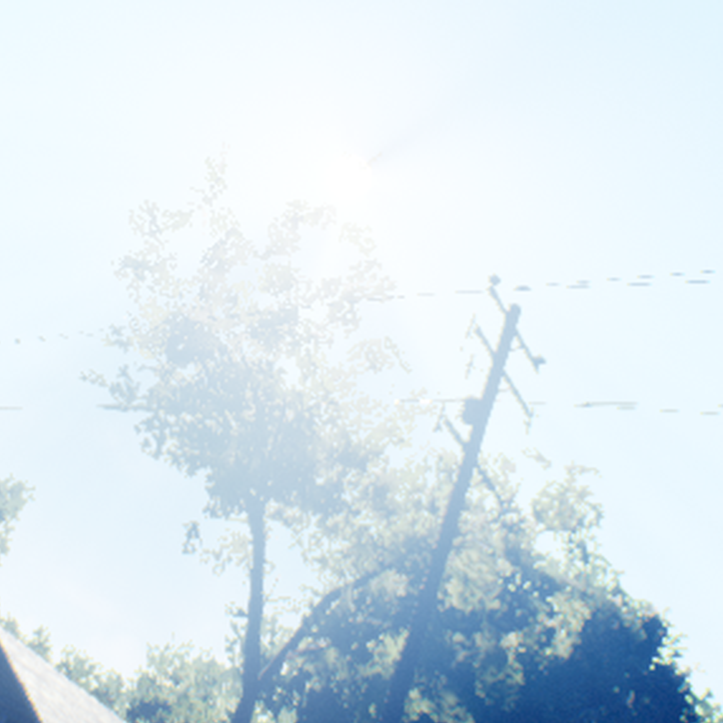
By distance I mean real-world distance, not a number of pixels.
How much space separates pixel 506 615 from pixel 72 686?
2654 cm

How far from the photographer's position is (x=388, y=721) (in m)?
10.4

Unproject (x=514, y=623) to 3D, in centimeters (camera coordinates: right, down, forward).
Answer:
(745, 1366, 4819)

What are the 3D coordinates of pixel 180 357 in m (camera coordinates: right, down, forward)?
(-5.70, -0.18, 24.34)

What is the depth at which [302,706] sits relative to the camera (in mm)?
47132

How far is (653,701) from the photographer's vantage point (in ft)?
156

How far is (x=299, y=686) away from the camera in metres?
46.8

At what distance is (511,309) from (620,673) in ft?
119

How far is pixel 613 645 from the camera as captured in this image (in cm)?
4638

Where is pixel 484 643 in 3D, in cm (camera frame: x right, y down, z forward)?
(270, 683, 2220)

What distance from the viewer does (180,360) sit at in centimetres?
2435

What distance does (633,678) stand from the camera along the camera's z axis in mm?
44151

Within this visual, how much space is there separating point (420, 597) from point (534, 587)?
3932 cm

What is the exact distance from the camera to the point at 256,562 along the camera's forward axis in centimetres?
2304

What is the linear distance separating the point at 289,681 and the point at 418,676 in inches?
1071

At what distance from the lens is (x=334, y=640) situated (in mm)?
20996
